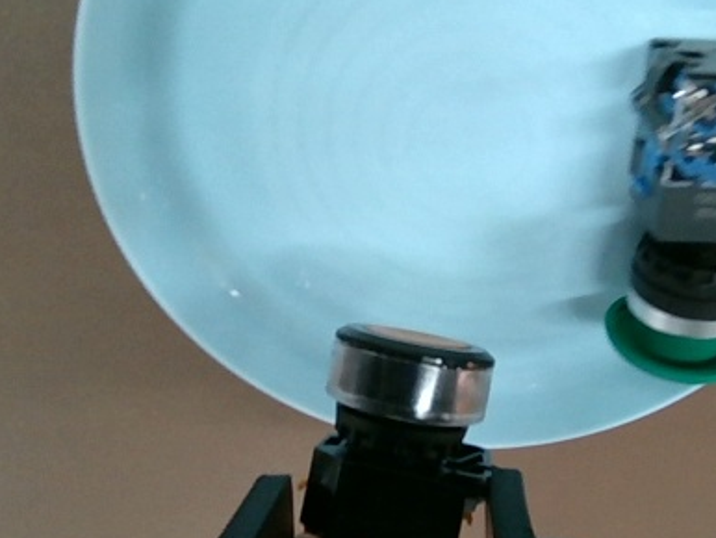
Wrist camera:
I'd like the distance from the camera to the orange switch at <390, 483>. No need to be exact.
The orange switch at <390, 483> sits about 14 centimetres away.
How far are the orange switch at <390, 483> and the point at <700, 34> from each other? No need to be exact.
12 centimetres
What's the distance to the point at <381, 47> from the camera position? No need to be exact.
Approximately 17 centimetres.
